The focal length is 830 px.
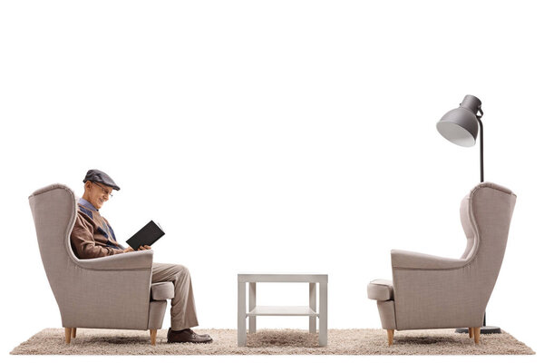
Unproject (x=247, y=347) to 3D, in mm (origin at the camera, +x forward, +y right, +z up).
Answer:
(5781, -175, -1159)

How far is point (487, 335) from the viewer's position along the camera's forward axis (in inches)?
250

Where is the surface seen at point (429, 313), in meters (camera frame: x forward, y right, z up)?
(5.80, 1.10, -0.93)

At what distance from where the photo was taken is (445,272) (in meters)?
5.84

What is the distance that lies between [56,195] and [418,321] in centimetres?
268

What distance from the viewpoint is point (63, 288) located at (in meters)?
5.81

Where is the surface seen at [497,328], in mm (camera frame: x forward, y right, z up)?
(6477, 1768, -1149)

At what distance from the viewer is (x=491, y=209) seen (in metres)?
5.91

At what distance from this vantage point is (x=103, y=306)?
577 cm

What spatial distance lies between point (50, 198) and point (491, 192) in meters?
3.13

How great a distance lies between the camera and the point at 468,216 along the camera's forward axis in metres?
6.10

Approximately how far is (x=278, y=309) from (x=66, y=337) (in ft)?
5.02

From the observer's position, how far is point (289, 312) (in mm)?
5840

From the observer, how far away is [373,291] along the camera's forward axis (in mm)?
5906

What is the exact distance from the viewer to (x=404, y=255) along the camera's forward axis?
5.79 meters

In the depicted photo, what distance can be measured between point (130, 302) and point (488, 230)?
2593 mm

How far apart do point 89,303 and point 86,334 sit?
764 mm

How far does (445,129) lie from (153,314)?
277 cm
